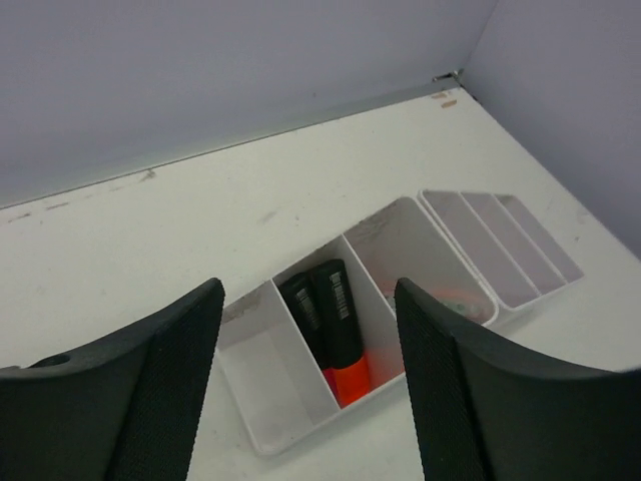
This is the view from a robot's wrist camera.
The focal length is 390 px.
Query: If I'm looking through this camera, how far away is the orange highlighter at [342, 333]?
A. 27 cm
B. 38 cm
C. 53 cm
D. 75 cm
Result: A
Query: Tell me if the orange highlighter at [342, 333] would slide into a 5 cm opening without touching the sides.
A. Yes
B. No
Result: A
